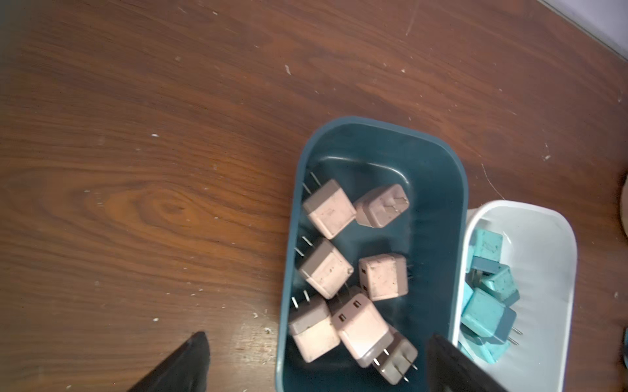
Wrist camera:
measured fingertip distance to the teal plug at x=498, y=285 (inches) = 11
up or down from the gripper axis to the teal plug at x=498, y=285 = down
